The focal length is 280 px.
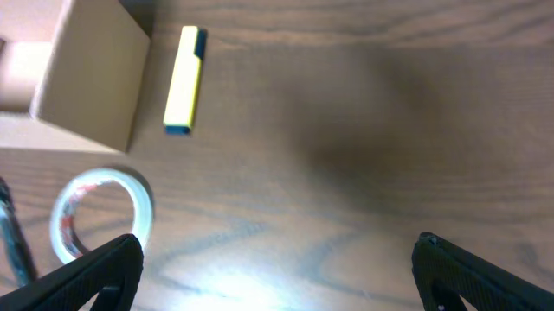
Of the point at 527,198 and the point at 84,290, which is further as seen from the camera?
the point at 527,198

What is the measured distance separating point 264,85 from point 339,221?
5.76 inches

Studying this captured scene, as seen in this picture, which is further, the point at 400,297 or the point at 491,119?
the point at 491,119

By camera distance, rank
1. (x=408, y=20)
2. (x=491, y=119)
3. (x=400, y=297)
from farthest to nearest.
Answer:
(x=408, y=20) > (x=491, y=119) > (x=400, y=297)

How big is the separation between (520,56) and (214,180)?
30.2cm

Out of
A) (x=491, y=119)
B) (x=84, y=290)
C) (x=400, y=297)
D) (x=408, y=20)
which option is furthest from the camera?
(x=408, y=20)

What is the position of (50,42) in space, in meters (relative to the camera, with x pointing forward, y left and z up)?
(0.319, 0.257, 0.128)

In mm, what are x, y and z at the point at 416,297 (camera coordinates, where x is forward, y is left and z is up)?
(218, -112, -113)

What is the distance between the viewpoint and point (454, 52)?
26.1 cm

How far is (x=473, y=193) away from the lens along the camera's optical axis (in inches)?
9.09

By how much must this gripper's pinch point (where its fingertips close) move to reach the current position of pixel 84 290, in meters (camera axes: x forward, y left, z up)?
(-0.026, 0.047, 0.001)

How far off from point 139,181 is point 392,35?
0.283m

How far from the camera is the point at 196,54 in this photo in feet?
0.920

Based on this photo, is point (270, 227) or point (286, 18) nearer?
point (270, 227)

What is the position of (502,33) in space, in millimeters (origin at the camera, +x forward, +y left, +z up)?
(260, -213, 113)

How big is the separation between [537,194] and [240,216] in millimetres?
246

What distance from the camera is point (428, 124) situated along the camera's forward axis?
24.9 centimetres

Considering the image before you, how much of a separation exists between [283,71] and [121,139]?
170 millimetres

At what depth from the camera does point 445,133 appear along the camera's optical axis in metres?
0.245

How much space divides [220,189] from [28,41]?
11.56 inches

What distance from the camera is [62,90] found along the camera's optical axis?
0.649 ft

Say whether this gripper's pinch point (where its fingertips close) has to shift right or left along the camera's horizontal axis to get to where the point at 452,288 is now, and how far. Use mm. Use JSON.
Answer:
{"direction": "right", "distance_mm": 49}

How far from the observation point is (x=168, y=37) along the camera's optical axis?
0.302m

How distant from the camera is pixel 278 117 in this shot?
0.876 feet

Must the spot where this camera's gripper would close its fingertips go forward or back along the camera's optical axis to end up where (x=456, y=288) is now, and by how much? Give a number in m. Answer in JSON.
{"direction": "back", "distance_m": 0.021}

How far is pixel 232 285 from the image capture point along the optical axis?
9.31 inches

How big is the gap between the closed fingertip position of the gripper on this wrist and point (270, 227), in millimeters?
152
